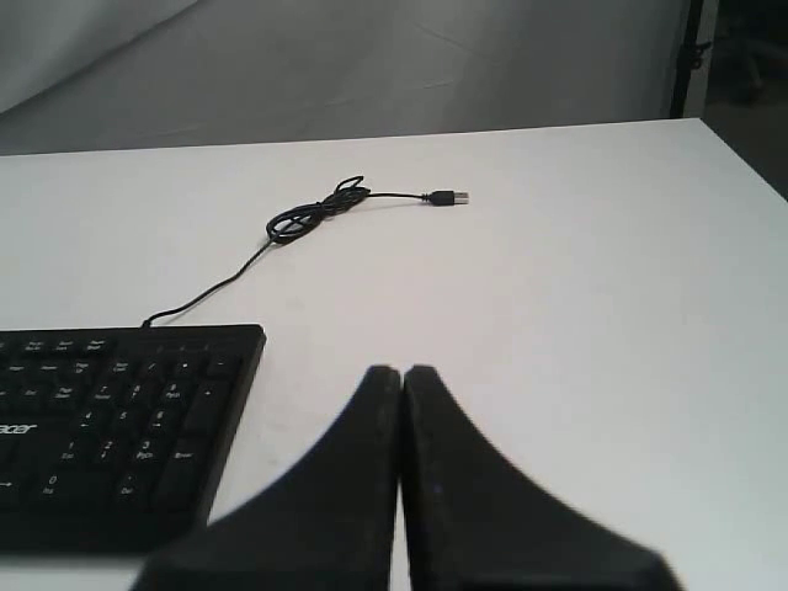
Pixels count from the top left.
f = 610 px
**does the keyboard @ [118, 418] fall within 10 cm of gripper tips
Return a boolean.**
False

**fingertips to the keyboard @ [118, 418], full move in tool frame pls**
Left: 13.4 cm; down: 9.8 cm; forward: 15.6 cm

